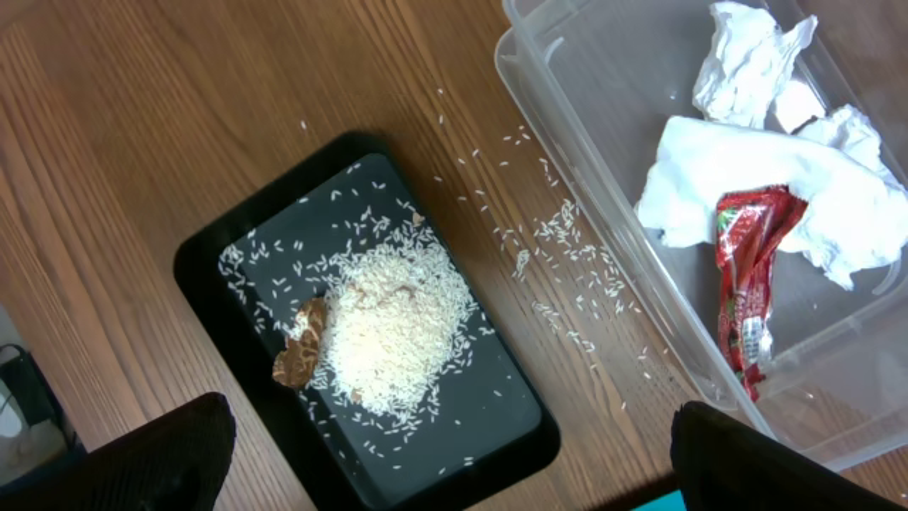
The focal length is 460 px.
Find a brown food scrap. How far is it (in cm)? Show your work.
Location: (302, 348)
Edges: (285, 384), (324, 303)
Size in the image = sqrt((324 - 285)^2 + (384 - 303)^2) = 90 px
True size: about 6.7 cm
Depth = focal length * true size / size in the image = 460 * 6.7 / 90 = 34.2 cm
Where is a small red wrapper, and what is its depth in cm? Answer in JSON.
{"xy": [749, 270], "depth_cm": 29.5}
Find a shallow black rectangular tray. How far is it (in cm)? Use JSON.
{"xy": [488, 412], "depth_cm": 35.9}
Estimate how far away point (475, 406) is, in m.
0.36
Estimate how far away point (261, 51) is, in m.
0.36
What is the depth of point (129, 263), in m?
0.38
